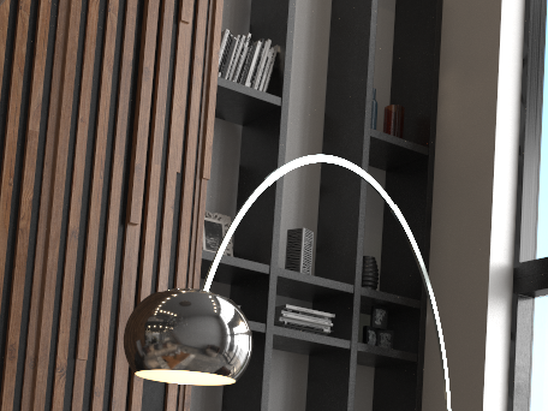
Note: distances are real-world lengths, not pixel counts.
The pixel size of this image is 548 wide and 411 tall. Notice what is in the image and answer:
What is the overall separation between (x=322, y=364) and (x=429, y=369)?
0.55 metres

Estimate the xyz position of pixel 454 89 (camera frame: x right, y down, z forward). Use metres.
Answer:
(0.93, -0.58, 5.73)

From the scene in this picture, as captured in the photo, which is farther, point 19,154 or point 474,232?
point 474,232

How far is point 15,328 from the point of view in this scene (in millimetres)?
3977

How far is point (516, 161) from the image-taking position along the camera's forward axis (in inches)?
214

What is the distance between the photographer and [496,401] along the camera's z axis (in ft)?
16.6

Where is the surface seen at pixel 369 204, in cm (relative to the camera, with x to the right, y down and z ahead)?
(52, 1, 585)

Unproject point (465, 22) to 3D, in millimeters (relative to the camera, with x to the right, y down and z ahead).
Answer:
(984, -921, 5790)

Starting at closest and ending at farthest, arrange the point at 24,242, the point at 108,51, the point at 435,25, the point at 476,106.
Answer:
the point at 24,242 → the point at 108,51 → the point at 476,106 → the point at 435,25

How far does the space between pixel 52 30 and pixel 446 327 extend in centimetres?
239

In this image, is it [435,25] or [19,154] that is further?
[435,25]

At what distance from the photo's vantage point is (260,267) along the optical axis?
4.93 meters

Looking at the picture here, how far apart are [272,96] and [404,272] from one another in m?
1.20

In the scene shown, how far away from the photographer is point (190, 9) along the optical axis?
4.78 m

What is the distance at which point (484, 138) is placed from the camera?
5454 millimetres

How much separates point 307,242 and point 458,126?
1036 millimetres

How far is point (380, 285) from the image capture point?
5771 millimetres

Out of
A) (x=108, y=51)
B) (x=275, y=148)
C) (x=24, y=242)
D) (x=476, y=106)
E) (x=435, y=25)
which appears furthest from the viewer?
(x=435, y=25)

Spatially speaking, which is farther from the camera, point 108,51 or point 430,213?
point 430,213

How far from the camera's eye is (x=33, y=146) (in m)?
4.19

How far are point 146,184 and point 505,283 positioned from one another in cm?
189

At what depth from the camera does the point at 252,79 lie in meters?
5.20

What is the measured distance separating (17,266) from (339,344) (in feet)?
5.73
